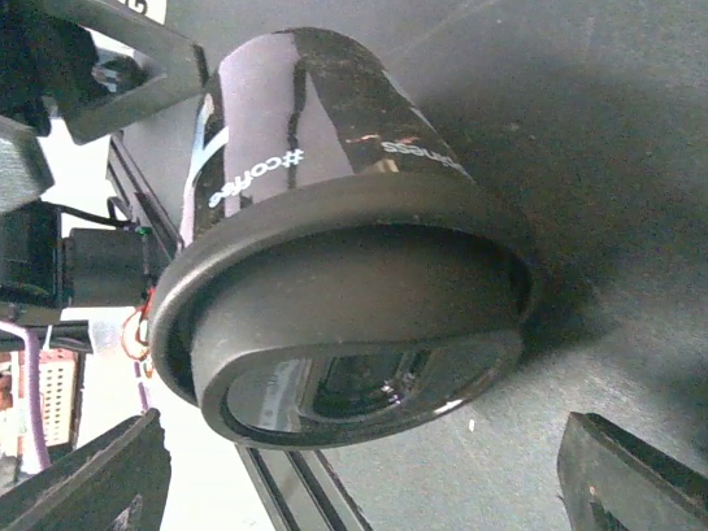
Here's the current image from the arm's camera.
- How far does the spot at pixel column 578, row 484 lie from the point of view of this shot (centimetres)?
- 8.6 centimetres
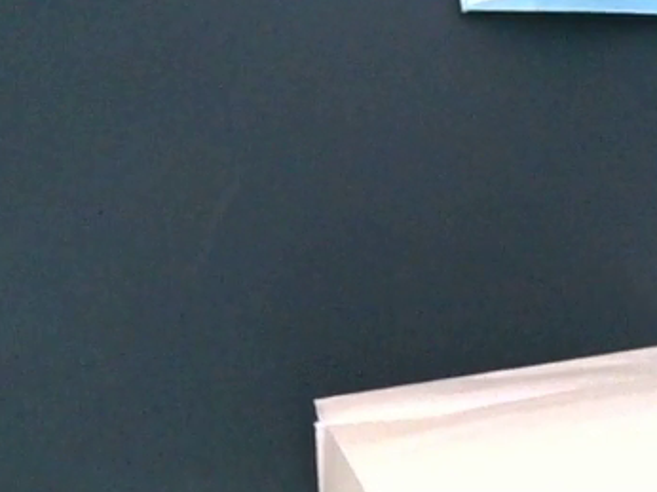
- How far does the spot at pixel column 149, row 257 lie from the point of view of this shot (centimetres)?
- 38.6 centimetres
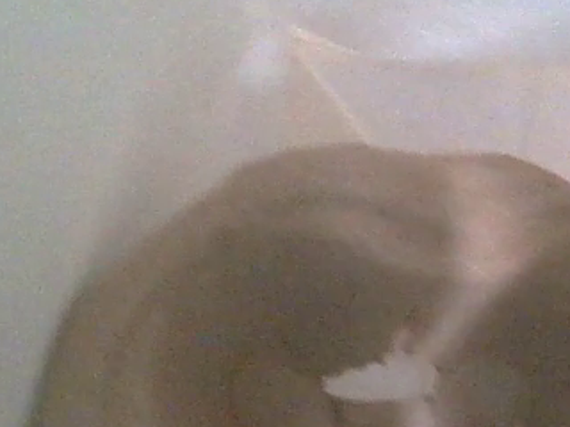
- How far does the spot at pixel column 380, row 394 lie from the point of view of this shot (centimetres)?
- 12.8 centimetres
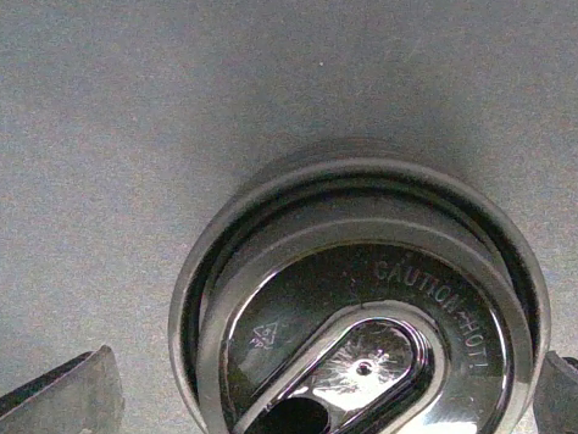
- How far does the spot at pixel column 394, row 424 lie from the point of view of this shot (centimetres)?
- 10.1 centimetres
